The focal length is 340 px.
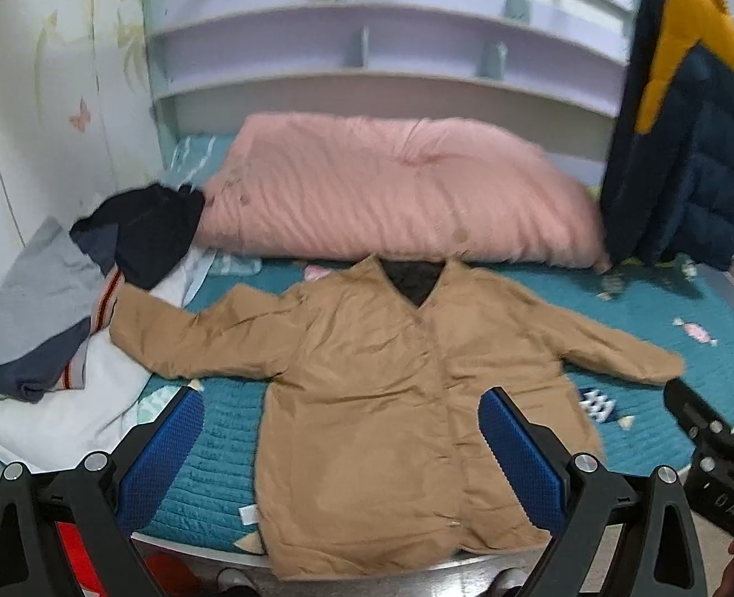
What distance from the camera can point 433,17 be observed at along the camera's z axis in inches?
33.26

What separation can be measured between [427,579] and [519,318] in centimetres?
45.8

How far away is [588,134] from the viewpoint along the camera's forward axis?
3.586ft

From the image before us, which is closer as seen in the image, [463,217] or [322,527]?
[322,527]

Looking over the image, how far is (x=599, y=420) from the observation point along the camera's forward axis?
0.44 metres

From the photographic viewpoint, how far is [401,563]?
0.28 meters

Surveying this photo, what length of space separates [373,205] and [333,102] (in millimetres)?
635

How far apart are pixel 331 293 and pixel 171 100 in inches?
40.85

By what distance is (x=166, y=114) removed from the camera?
0.96 meters

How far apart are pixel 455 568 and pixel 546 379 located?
317 millimetres

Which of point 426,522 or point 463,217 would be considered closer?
point 426,522

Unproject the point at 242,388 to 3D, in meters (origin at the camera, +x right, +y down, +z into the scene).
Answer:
(-0.189, 0.139, 0.482)

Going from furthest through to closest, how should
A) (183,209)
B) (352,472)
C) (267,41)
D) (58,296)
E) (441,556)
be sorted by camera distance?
1. (267,41)
2. (183,209)
3. (58,296)
4. (352,472)
5. (441,556)

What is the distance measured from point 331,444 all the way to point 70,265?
1.974 feet

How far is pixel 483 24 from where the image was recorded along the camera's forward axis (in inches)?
33.49

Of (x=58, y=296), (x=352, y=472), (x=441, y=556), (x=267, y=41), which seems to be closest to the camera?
(x=441, y=556)

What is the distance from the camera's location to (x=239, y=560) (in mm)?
308

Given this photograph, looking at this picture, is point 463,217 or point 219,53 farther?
point 219,53

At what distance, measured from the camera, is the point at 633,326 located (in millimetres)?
610

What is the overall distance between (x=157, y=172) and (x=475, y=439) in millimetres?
1282

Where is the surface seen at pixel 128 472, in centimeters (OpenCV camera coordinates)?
(-5.8, 4.4, 6.1)

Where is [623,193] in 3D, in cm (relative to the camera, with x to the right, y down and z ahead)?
(56.0, -22.2, 55.5)

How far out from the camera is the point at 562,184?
684 millimetres
